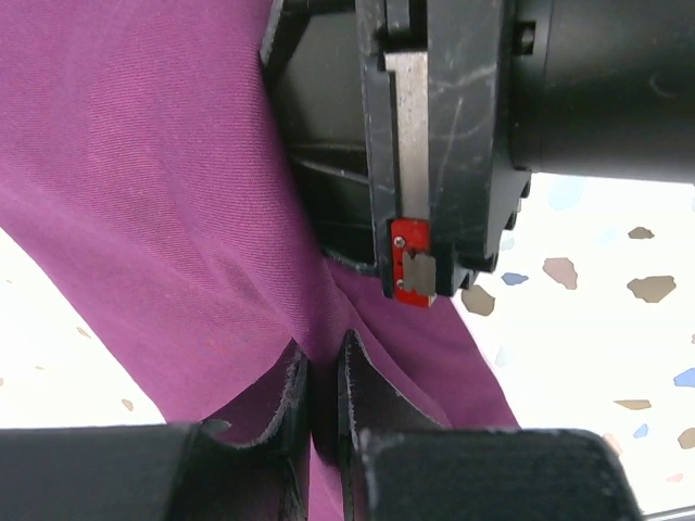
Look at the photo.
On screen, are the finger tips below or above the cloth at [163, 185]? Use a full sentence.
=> The finger tips appear below the cloth at [163, 185] in the image.
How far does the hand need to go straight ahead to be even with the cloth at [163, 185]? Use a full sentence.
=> Only counting the approach direction, the cloth at [163, 185] is forward of the fingertip plane by 3.2 centimeters.
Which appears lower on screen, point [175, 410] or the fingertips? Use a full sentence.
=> In the shot, point [175, 410] appears lower than the fingertips.
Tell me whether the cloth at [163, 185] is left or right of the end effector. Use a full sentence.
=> With the gripper as reference, the cloth at [163, 185] sits to the left.
